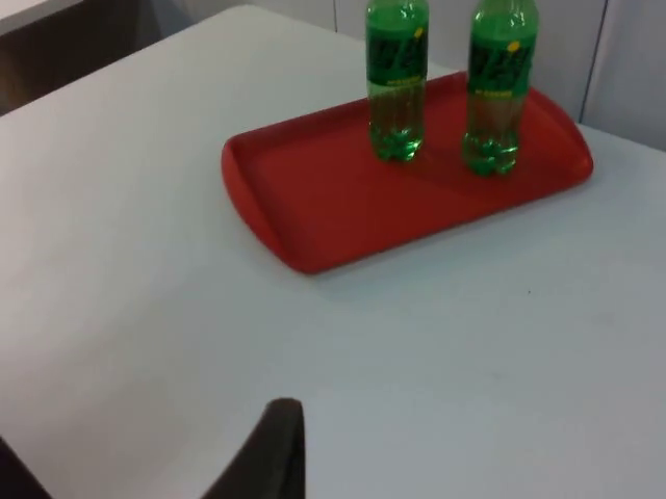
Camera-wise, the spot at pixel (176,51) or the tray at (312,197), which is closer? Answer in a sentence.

Of the spot at pixel (176,51) and the tray at (312,197), the shallower in depth is the tray at (312,197).

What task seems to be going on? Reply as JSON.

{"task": "probably picking up bottles or placing them on a tray"}

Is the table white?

Yes, the table is white.

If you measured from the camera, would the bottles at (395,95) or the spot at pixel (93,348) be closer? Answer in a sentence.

Weighing the bottles at (395,95) against the spot at pixel (93,348) for camera distance, the nearer is the spot at pixel (93,348).

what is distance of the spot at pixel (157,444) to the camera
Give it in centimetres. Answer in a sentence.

From the viewpoint of this photo, the spot at pixel (157,444) is 48.9 cm away.

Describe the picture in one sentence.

Two green plastic bottles stand on a red tray on a white table, with dark gripper parts visible at the bottom left.

